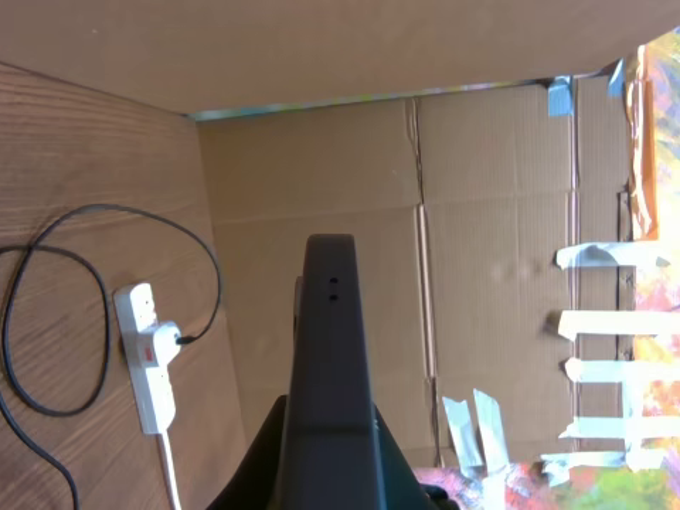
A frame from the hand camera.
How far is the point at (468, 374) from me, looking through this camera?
About 1.000 m.
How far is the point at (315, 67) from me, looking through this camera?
About 0.605 m.
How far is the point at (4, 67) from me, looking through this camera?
About 0.435 m.
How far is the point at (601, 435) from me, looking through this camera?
About 1.018 m.
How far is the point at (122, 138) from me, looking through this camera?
About 0.638 m.
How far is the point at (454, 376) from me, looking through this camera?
About 1.002 m.
